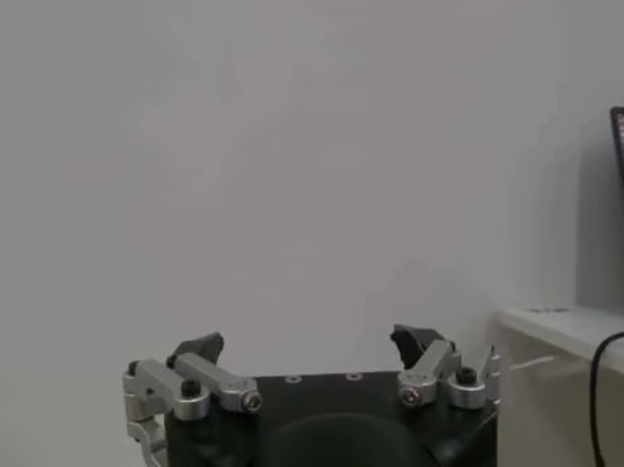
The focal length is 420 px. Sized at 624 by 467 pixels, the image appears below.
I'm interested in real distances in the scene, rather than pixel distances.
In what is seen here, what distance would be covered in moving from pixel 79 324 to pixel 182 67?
30.7cm

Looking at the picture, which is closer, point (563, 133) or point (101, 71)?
point (101, 71)

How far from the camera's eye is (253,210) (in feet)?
1.525

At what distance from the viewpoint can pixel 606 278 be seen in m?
0.525

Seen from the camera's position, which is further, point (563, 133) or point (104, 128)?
point (563, 133)

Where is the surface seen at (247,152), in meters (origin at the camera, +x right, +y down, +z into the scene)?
(-0.072, -0.089, 0.461)

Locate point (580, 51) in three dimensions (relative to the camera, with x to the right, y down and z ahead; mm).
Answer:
(320, -218, 521)

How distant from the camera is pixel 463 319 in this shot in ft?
1.634

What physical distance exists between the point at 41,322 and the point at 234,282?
22.0cm

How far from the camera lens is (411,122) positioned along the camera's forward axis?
0.487 m

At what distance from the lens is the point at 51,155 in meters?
0.442

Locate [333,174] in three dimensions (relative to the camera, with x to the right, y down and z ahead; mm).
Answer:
(23, -66, 474)

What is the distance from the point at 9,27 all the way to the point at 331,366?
0.516 metres

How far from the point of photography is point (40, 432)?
455mm

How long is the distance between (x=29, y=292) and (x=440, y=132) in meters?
0.498

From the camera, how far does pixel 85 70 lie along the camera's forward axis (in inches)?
17.40

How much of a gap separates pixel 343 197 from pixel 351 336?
160 mm

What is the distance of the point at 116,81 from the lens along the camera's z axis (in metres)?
0.445

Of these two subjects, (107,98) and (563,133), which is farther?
(563,133)

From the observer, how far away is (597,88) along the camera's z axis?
52.5 centimetres

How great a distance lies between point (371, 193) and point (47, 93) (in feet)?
1.226
